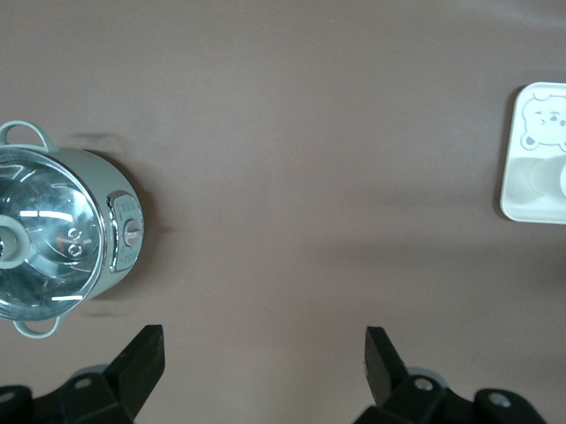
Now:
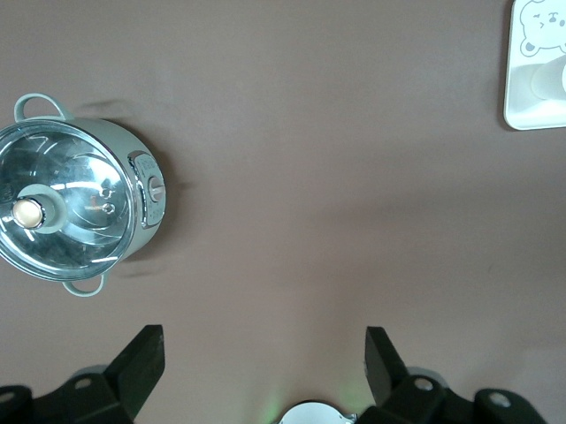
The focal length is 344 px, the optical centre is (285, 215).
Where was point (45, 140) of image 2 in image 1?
[21, 168]
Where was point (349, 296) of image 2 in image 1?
[322, 368]
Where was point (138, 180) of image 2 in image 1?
[113, 220]
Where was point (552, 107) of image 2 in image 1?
[548, 202]
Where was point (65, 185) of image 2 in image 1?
[38, 214]
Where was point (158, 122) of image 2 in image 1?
[149, 161]
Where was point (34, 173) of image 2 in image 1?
[7, 200]
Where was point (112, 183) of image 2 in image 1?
[87, 218]
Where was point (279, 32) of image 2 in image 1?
[284, 91]
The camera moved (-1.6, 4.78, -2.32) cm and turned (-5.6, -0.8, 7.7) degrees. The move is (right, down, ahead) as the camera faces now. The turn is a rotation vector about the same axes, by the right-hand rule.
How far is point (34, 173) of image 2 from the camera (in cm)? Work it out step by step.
Match in image 1: (7, 200)
Lens distortion: small
With the camera's turn undone = (7, 200) rotated by (5.6, 0.8, -7.7) degrees = (12, 204)
Parallax in y = 204 - 173 = 31 px
Pixels from centre = 204 - 215 = -11 px
Depth = (focal length × move down - pixels from centre × move ahead) / parallax = (344 × 4.78 - (-11) × (-2.32)) / 31 = (1644.32 - 25.52) / 31 = 1618.8 / 31 = 52.2 cm
